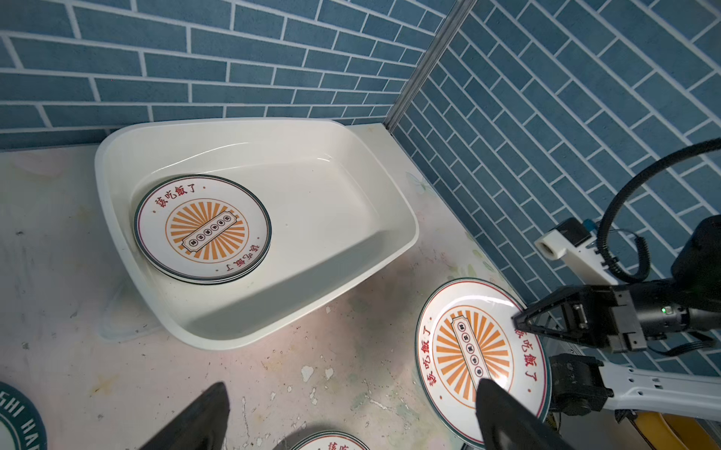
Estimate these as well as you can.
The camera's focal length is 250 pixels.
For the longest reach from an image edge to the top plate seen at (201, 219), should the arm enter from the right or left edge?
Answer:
Right.
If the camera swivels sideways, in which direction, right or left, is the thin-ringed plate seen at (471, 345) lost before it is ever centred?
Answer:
Left.
